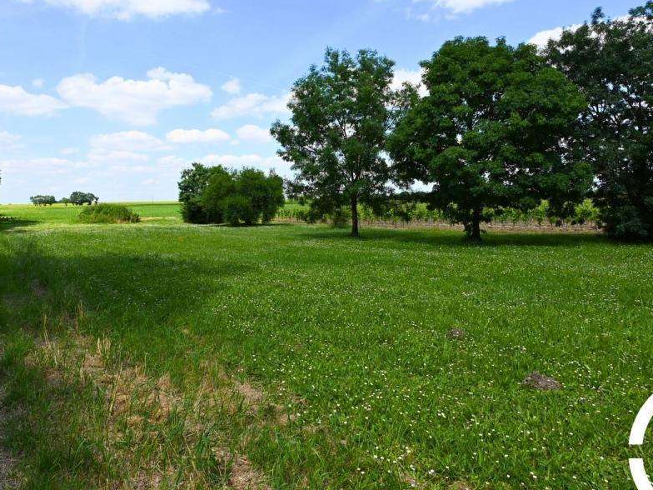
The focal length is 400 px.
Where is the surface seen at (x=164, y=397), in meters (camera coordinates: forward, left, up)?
(6.13, 2.46, -2.27)

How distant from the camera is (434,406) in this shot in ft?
20.0

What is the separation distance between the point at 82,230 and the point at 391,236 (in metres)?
35.1

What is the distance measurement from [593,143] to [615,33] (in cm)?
905

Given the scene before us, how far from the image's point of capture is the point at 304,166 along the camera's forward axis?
1417 inches

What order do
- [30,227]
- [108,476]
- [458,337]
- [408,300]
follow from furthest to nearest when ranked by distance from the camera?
1. [30,227]
2. [408,300]
3. [458,337]
4. [108,476]

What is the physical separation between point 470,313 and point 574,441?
18.1 ft

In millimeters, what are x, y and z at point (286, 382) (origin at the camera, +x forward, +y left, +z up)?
(6889, 703, -2242)

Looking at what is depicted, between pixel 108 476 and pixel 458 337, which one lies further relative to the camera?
pixel 458 337

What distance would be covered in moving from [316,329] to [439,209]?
26000 mm

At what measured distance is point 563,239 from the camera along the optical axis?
3525 cm

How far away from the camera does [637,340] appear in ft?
29.1

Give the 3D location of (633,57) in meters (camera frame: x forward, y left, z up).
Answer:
(29.99, -22.46, 13.91)

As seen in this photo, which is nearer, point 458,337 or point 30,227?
point 458,337

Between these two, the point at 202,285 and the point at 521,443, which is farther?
the point at 202,285

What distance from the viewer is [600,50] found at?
31525 mm

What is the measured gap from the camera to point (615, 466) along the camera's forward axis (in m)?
4.92

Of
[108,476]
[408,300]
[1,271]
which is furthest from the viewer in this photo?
[1,271]

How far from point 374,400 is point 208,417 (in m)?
2.40

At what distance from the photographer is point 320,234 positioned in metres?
42.0

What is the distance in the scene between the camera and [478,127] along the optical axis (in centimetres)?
2742

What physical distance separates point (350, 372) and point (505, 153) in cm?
2367

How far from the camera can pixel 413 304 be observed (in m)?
11.7
